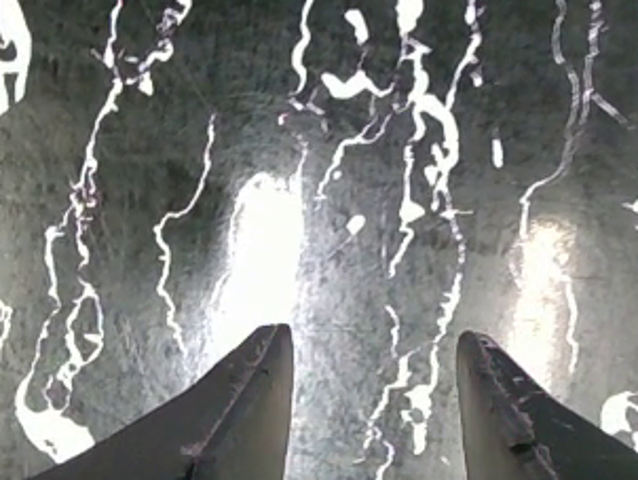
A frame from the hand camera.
Give the depth of the spot at (102, 214) relative to the camera. (in m) -> Approx. 0.271 meters
What's the spatial distance between the spot at (453, 244) and the spot at (197, 371)? (in m) -> Approx. 0.102 meters
How much distance separates the camera from the spot at (332, 269)? (in m) -> Approx. 0.292 meters
